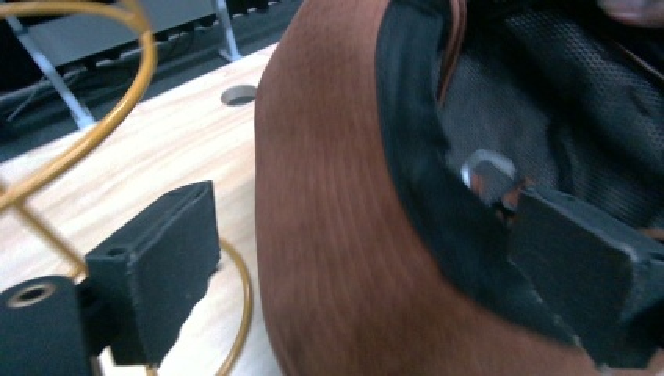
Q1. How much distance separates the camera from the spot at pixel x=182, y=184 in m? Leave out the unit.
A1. 0.339

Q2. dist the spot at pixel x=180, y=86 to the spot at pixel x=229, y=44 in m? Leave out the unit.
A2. 1.390

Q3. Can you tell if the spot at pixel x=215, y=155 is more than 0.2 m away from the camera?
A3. yes

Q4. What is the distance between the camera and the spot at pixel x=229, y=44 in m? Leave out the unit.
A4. 1.696

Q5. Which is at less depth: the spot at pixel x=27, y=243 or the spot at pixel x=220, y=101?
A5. spot at pixel x=27, y=243

